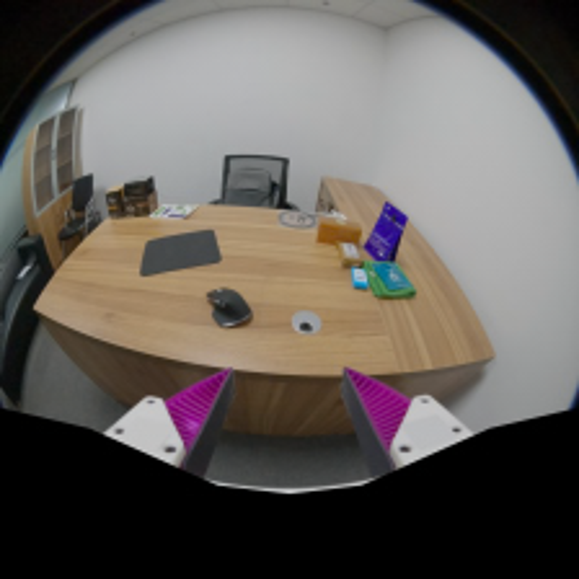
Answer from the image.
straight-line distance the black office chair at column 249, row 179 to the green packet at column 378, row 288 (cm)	102.6
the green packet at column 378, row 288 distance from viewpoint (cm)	61.5
